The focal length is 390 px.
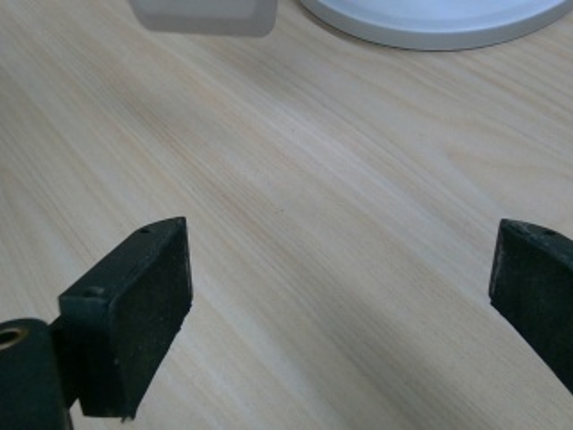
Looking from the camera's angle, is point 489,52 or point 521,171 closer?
point 521,171

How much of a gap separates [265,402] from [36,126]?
0.21 m

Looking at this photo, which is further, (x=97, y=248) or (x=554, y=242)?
(x=97, y=248)

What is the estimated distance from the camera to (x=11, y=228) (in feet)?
0.71

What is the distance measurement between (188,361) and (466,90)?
7.60 inches

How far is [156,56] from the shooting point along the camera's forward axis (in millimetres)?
252

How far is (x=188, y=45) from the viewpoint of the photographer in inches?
9.90

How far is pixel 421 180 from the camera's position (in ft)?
0.61

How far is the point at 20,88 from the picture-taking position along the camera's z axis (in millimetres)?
262

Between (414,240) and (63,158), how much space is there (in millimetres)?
201

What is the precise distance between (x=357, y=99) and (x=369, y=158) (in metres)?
0.04

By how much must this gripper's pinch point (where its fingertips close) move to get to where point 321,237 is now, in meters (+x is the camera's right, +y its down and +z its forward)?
(0.002, 0.004, 0.073)

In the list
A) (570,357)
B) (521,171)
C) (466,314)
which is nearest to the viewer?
(570,357)

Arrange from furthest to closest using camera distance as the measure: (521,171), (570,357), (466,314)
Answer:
(521,171)
(466,314)
(570,357)

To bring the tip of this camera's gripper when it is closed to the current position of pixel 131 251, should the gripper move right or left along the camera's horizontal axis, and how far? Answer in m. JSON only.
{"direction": "left", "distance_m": 0.047}

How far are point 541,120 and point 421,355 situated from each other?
0.433ft

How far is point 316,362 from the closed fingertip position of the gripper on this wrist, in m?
0.08

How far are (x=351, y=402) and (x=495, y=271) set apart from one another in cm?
8.8

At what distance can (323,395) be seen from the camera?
0.516 ft

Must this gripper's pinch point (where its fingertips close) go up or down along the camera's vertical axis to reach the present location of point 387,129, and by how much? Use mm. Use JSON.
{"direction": "up", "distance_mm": 51}

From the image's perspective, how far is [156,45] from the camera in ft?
0.84

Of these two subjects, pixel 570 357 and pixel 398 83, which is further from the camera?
pixel 398 83

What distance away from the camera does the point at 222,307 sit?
179 millimetres

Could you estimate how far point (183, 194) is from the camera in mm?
207

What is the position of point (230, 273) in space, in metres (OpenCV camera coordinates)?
(-0.026, 0.027, 0.185)

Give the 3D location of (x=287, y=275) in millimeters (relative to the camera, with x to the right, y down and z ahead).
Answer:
(1, 28, 180)

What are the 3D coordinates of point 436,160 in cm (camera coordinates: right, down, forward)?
(7.5, -2.7, 19.0)
